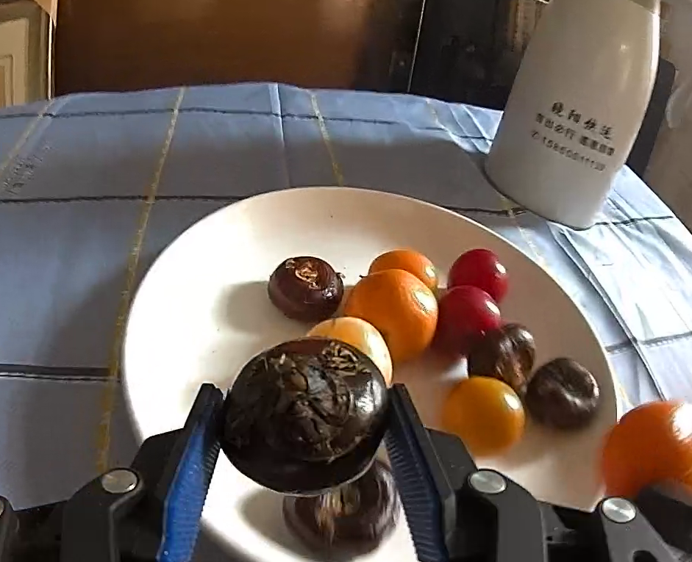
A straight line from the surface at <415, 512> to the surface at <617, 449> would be 8 cm long.
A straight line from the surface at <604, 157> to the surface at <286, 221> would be 30 cm long.
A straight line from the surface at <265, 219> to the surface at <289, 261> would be 4 cm long.
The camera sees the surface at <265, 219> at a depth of 28 cm.
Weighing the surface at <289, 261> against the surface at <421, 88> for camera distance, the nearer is the surface at <289, 261>.
